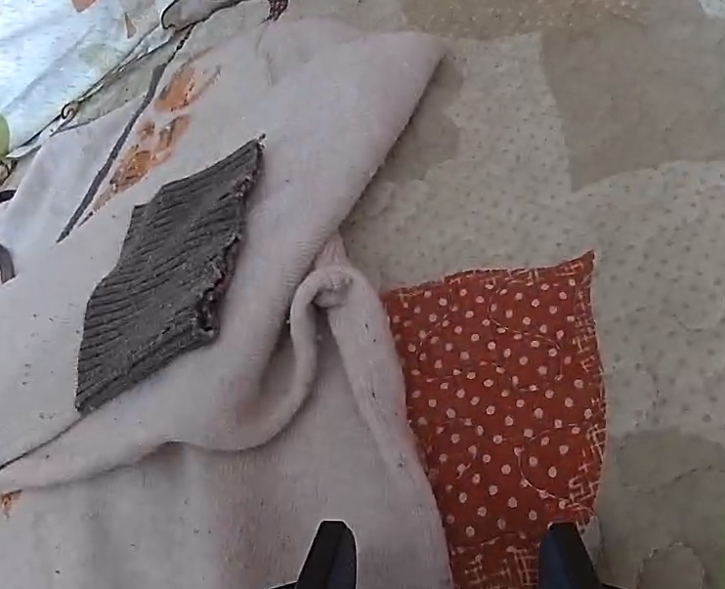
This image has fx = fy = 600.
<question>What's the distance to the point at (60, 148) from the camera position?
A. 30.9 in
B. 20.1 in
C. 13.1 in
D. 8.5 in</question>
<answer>C.</answer>
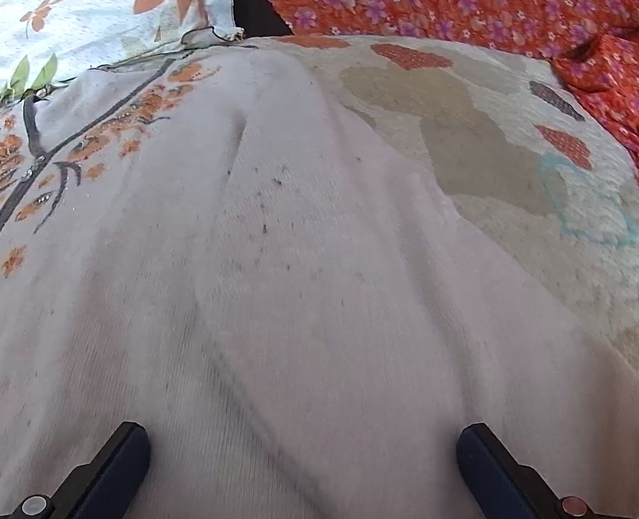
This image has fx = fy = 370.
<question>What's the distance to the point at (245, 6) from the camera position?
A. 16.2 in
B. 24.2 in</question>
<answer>A.</answer>
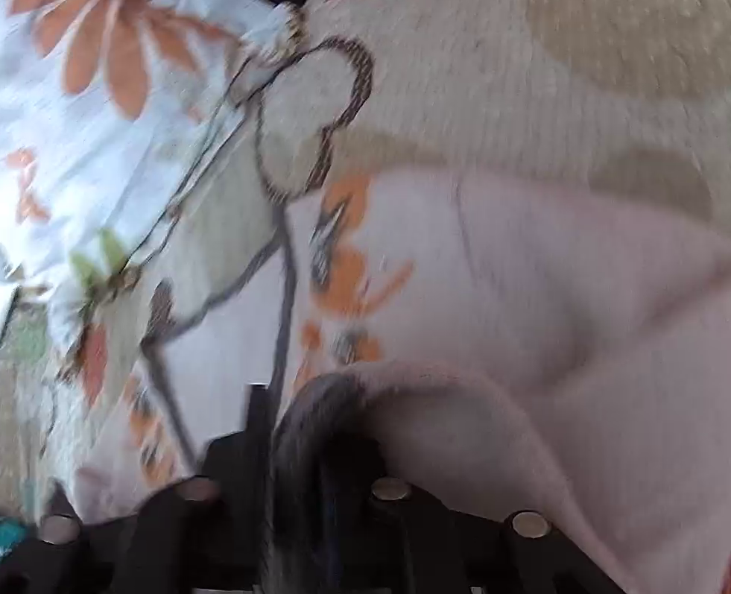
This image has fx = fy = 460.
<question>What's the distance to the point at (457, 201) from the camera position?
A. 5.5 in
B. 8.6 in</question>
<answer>A.</answer>
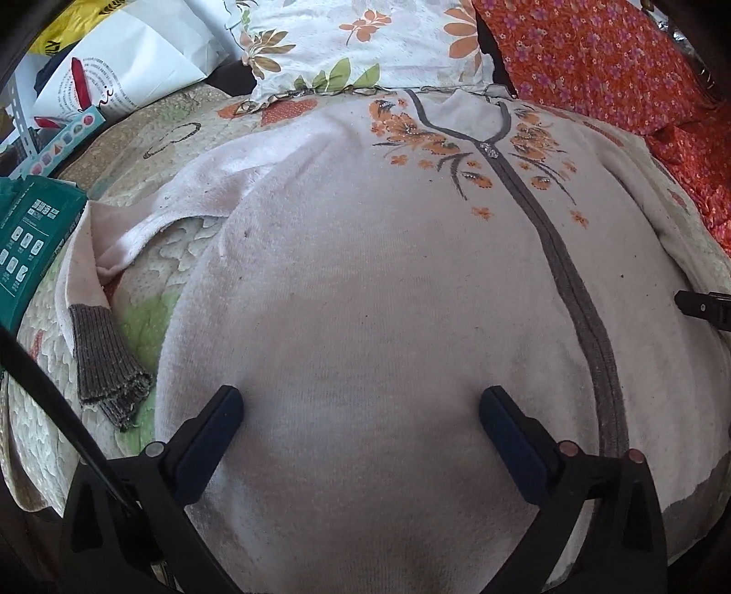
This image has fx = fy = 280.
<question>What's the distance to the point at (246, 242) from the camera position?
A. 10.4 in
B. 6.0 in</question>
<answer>B.</answer>
